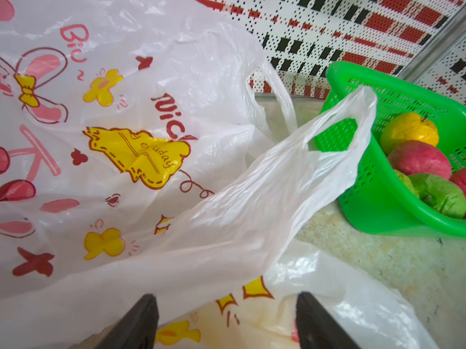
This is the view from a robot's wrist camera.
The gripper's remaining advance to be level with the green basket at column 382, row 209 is 5.3 inches.
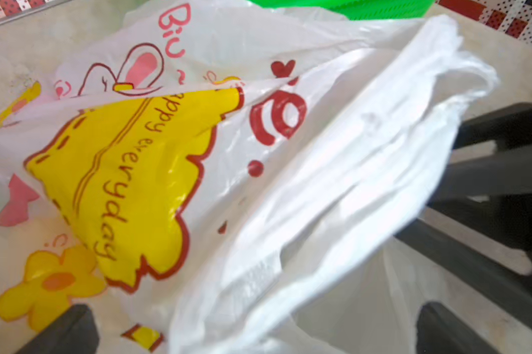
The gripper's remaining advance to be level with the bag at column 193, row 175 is 1.2 inches.
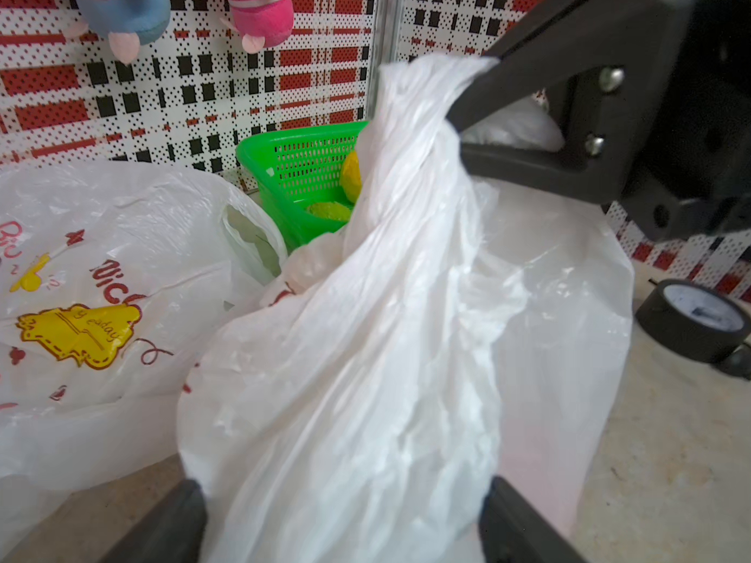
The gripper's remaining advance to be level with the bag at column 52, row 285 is 7.8 inches.
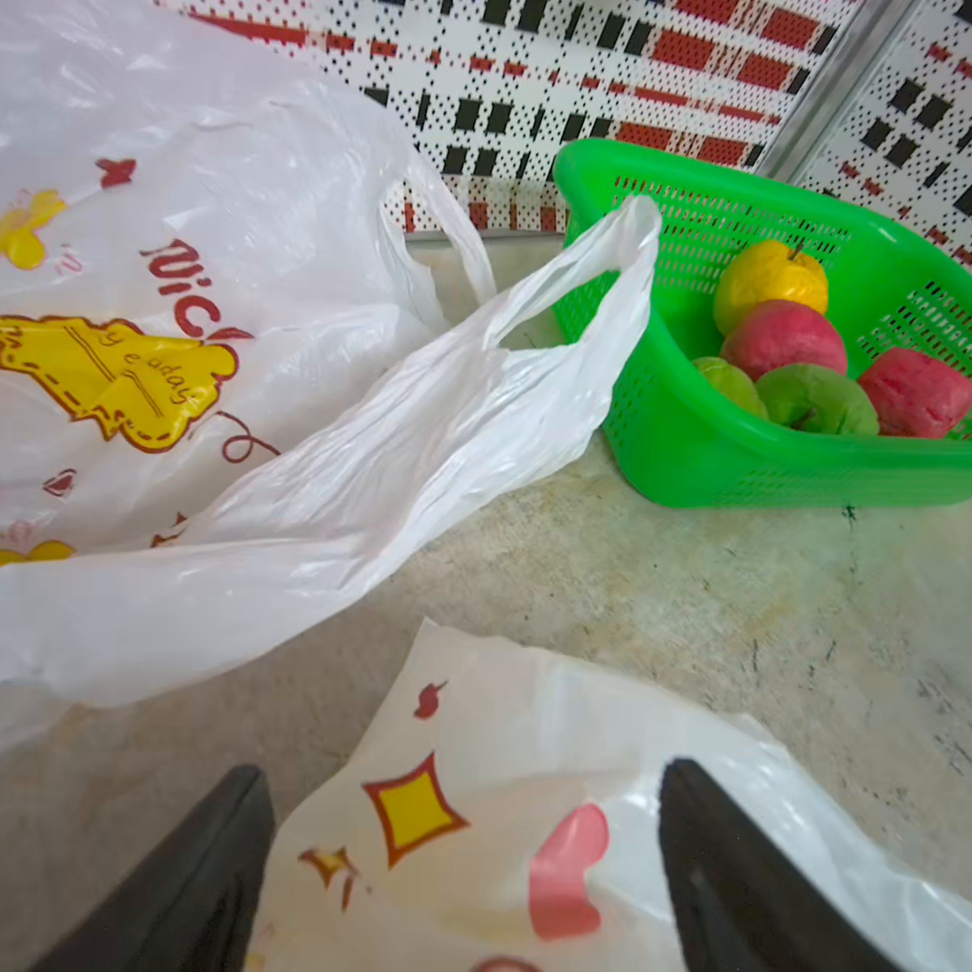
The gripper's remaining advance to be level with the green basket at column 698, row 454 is 7.5 inches.
